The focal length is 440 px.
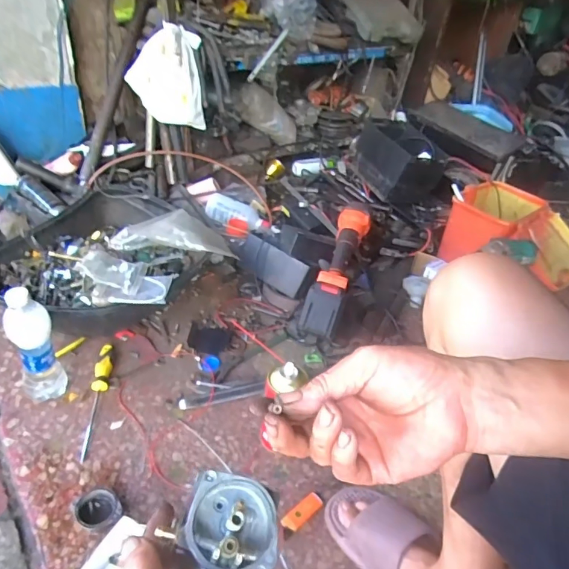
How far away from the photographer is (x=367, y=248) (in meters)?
1.116

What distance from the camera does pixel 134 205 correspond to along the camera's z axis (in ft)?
3.546

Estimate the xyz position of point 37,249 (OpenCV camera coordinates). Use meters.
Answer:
(-0.525, -0.074, 0.931)

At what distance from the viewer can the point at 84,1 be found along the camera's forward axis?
1.287 metres

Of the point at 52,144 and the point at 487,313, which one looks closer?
the point at 487,313

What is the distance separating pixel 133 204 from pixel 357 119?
35.94 inches

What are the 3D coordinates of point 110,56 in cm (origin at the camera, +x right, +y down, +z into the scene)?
(-55.0, -71.9, 138.7)

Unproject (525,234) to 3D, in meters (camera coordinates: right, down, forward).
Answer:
(0.561, -0.117, 1.023)

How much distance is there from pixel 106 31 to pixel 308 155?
28.65 inches

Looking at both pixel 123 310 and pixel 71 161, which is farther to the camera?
pixel 71 161

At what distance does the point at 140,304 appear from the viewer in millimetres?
787

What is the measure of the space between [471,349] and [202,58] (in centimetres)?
97.3

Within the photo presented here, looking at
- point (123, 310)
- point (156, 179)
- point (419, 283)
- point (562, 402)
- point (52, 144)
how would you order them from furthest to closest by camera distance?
point (52, 144)
point (156, 179)
point (419, 283)
point (123, 310)
point (562, 402)

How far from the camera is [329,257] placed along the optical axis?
1033 mm

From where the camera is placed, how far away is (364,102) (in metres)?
1.621

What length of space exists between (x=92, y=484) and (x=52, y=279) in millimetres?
430

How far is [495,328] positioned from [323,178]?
38.37 inches

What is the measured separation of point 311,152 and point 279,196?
0.799 ft

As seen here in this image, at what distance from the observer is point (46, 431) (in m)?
0.735

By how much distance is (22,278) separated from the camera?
0.899 meters

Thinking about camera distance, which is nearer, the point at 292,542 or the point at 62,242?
the point at 292,542

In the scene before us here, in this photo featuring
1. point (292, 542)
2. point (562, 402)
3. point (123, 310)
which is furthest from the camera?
point (123, 310)

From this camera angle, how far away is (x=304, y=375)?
0.685m
